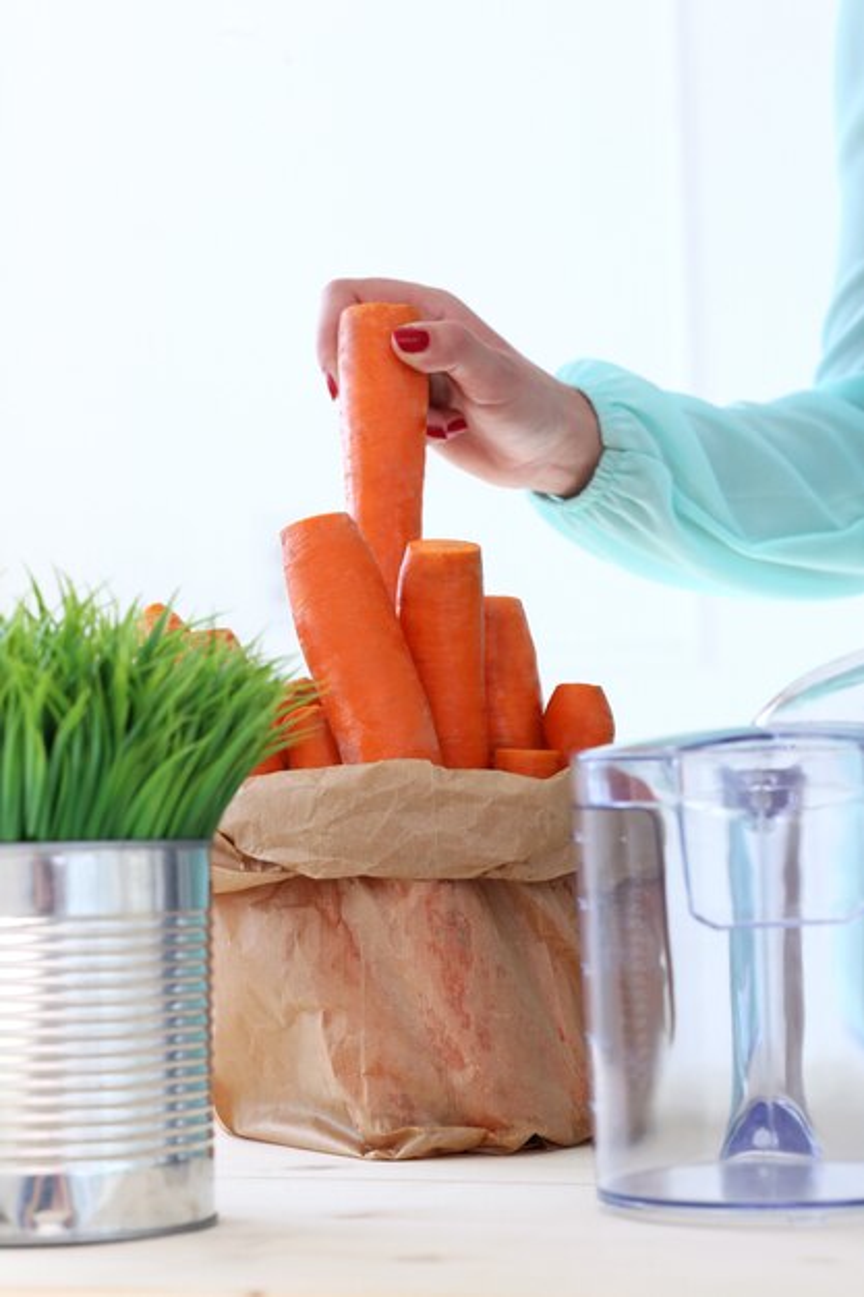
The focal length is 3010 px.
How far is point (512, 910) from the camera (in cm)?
114.9
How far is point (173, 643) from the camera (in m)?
0.943
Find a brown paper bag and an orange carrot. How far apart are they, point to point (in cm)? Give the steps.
Brown paper bag: pixel (400, 964), depth ≈ 111.9 cm
Orange carrot: pixel (382, 434), depth ≈ 124.7 cm
Gap in the image plane ≈ 20.6 cm
Depth gap = 124.7 - 111.9 = 12.8 cm
Straight-line distance = √(gap in the image plane² + depth gap²) = √(20.6² + 12.8²) = 24.3 cm
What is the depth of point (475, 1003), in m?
1.120
